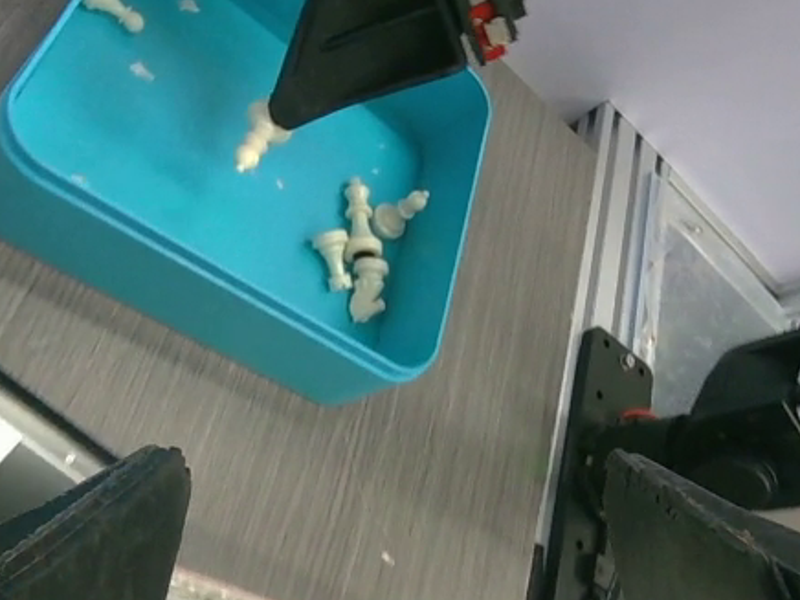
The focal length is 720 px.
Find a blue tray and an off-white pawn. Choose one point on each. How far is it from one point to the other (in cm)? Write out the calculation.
Blue tray: pixel (105, 177), depth ≈ 29.2 cm
Off-white pawn: pixel (134, 21), depth ≈ 30.6 cm
Difference in the image plane ≈ 7.1 cm
Depth difference = 30.6 - 29.2 = 1.4 cm
Distance = √(difference in the image plane² + depth difference²) = √(7.1² + 1.4²) = 7.2 cm
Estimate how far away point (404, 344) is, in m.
0.34
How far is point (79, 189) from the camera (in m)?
0.23
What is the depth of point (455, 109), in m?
0.39
